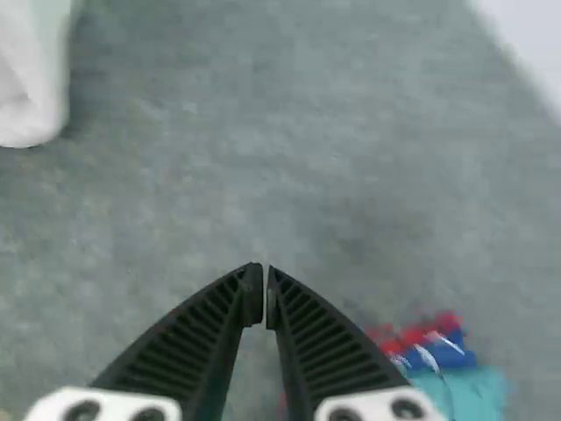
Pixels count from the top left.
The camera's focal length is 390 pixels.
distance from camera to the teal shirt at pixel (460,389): 12.3 in
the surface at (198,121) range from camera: 11.5 in
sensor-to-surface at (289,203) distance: 12.4 in
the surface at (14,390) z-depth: 9.8 in
